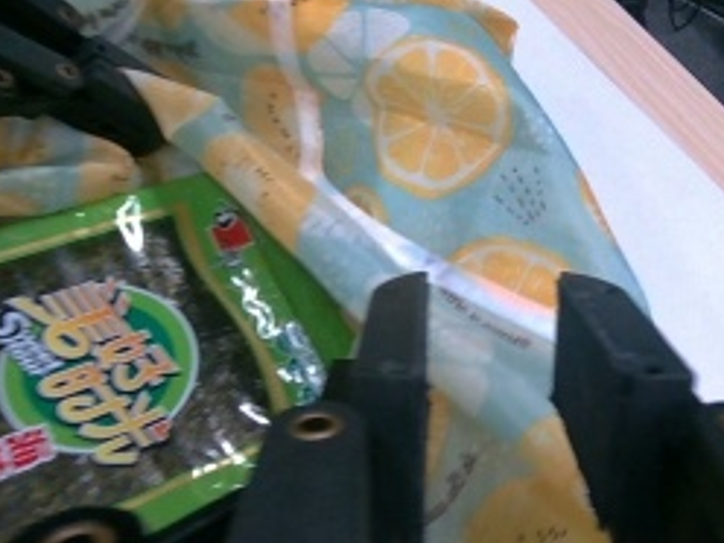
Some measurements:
How far from the camera would you say the fabric at (436, 97) is?
roughly 20.2 cm
Which one is more distant from the lens: pixel (343, 185) or pixel (10, 418)?
pixel (343, 185)
Compared with pixel (486, 436), is pixel (453, 214) farther from the camera?
yes
